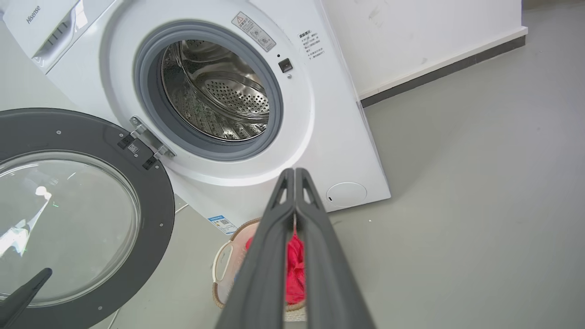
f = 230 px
Seen from the camera, the surface at <401, 34> lies at a depth of 87.5 cm.
Between the surface at <492, 132> and the surface at <164, 94>, the greater distance from the camera belongs to the surface at <492, 132>.
From the lens, the surface at <413, 11> is about 82.5 cm away.
Of the surface at <125, 137> and the surface at <195, 279>, the camera is closer to the surface at <125, 137>.
